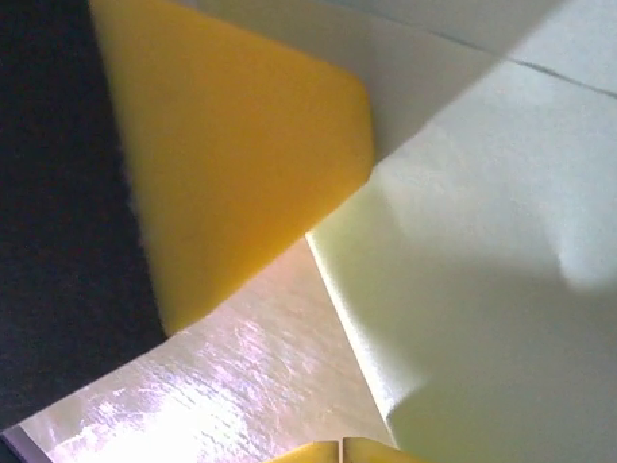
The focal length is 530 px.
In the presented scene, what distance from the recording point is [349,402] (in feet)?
0.328

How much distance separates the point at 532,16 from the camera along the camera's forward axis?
0.198 feet

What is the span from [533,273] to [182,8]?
5.3cm

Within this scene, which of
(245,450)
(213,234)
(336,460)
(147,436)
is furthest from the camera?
(147,436)

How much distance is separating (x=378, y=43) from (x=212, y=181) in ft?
0.114

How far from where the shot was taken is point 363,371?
9.5 cm

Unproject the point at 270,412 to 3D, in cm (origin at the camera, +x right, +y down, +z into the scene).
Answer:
(-0.9, 4.1, 11.8)

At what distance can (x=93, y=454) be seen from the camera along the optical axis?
0.210m

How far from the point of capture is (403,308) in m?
0.085

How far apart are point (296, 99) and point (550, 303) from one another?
4.2 cm

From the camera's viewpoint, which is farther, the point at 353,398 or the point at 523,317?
the point at 353,398

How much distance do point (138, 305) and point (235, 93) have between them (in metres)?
0.024

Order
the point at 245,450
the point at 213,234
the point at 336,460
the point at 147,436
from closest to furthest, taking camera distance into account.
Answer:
the point at 213,234 → the point at 336,460 → the point at 245,450 → the point at 147,436

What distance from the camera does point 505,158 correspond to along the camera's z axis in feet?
0.219

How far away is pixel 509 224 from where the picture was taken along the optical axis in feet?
0.226

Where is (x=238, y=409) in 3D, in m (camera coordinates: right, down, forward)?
(-0.017, 0.044, 0.127)

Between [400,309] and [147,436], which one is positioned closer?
[400,309]

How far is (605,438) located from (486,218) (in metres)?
0.034

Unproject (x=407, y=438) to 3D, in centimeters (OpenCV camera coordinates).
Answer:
(1.8, 3.7, 9.2)

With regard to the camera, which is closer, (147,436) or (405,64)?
(405,64)

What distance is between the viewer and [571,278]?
2.56 inches

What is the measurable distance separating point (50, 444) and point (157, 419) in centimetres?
12.4

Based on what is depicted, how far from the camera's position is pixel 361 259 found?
88mm
